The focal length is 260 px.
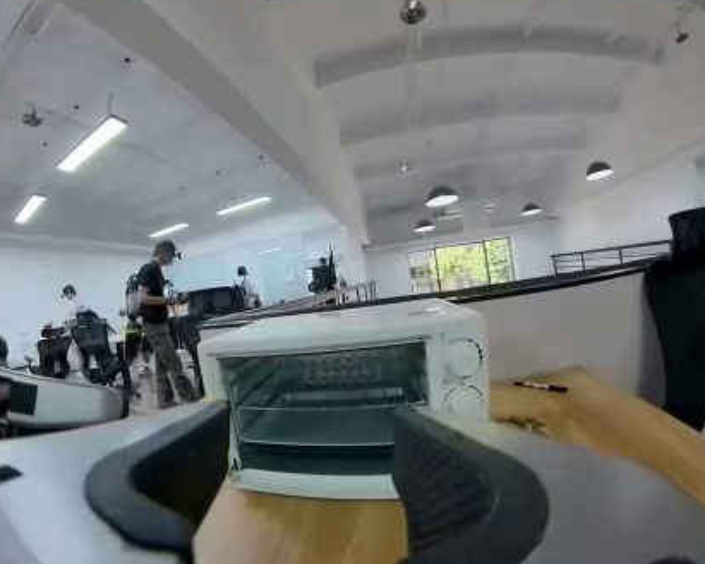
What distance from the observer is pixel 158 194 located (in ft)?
13.794

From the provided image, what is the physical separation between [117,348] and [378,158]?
5401 millimetres

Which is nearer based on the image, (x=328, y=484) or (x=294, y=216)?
(x=328, y=484)

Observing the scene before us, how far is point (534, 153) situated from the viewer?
4.816 m

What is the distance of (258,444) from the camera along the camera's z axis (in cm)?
38.1

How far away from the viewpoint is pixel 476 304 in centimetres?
69.0

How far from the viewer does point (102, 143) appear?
1691 millimetres

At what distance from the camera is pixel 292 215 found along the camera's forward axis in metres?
5.534

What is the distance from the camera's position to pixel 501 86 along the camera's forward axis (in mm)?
3135

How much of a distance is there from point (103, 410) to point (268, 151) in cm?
202.9

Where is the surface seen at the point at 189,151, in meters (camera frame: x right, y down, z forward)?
(-2.557, -2.131, 3.369)

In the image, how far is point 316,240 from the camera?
17.904ft

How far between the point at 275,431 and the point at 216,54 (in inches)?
60.11

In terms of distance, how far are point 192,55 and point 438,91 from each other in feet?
11.857

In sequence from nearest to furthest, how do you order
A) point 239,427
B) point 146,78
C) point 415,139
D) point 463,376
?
point 463,376 < point 239,427 < point 146,78 < point 415,139

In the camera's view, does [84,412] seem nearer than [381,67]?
Yes

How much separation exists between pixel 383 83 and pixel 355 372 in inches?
148.44

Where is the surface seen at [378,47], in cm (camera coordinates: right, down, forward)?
(40.2, -276.4, 245.1)

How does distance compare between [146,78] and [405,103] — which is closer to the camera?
[146,78]

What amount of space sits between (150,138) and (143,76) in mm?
1167

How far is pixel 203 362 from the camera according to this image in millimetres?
351

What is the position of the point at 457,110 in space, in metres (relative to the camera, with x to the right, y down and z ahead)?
(1.762, -2.733, 3.665)

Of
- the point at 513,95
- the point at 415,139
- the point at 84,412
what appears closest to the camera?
the point at 84,412
